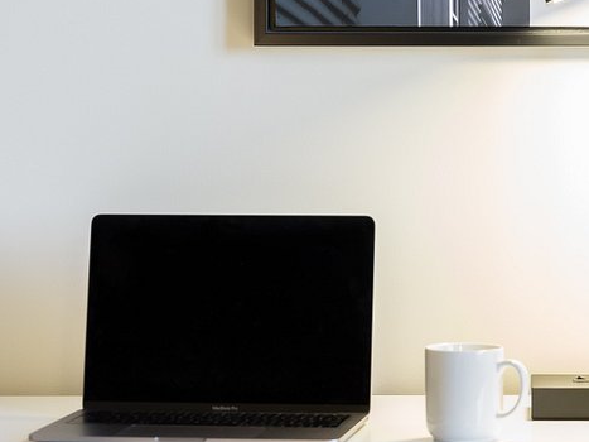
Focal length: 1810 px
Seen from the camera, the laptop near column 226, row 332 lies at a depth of 183 cm.
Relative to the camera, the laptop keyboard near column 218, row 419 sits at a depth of 174 cm.
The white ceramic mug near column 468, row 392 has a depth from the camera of 164 cm.
